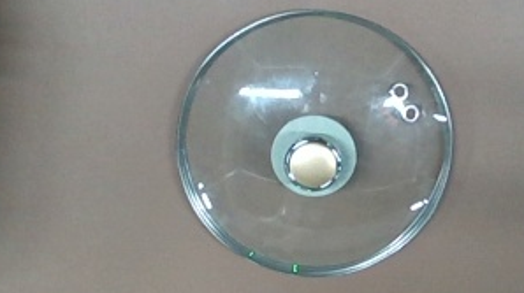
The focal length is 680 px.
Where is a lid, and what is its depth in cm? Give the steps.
Pixel: (315, 134)
Opposite edges: (178, 142), (451, 142)
Size in pixels = 451 − 178 = 273 px
True size ≈ 23.9 cm
Distance = focal length × true size / size in pixels = 680 × 23.9 / 273 = 59.5 cm
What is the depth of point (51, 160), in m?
0.614
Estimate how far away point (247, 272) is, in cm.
63.0
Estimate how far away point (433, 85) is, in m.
0.581
